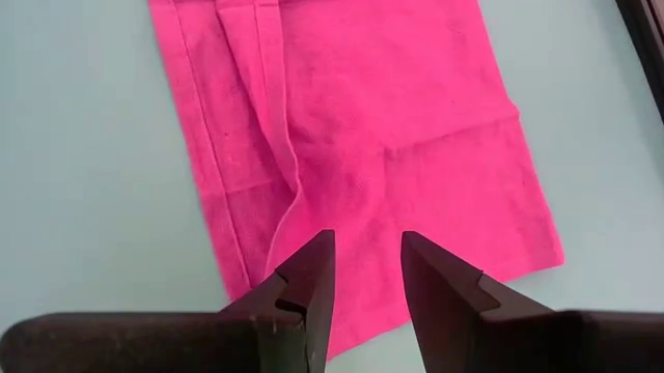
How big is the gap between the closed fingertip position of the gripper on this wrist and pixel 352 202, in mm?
110

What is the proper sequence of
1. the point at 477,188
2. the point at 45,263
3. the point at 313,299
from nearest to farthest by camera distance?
the point at 313,299 → the point at 45,263 → the point at 477,188

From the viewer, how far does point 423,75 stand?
25.0 cm

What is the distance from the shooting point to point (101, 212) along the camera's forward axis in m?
0.191

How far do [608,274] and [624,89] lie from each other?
171 mm

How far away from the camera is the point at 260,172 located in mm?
214

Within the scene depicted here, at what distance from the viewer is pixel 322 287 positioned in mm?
72

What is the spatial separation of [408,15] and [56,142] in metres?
0.249

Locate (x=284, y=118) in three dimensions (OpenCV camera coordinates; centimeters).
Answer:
(-3.3, -4.6, 21.9)

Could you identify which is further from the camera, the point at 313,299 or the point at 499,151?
the point at 499,151

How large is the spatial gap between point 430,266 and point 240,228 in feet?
0.504

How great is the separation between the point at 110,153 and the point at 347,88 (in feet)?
0.506

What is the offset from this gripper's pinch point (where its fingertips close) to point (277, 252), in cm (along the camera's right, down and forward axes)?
(-4.7, 2.1, 9.8)

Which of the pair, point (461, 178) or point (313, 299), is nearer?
point (313, 299)

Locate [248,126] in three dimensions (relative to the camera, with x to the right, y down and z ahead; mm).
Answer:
(-56, -40, 216)

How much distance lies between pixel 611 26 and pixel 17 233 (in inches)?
18.97

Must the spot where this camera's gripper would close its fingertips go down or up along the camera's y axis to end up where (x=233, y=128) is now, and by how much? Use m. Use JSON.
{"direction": "up", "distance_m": 0.056}

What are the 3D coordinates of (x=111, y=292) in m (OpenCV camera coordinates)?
(-0.127, 0.059, 0.188)

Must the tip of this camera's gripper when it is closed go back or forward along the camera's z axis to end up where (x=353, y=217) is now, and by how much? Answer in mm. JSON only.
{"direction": "forward", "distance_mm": 109}

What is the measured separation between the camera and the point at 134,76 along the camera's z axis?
0.204 metres

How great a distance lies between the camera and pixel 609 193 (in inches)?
11.07

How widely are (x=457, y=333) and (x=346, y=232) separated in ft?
0.501

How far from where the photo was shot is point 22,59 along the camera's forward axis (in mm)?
188

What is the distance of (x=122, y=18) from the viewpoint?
0.206m

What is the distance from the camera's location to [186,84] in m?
0.210

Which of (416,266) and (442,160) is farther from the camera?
(442,160)

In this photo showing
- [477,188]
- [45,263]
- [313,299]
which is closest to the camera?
[313,299]
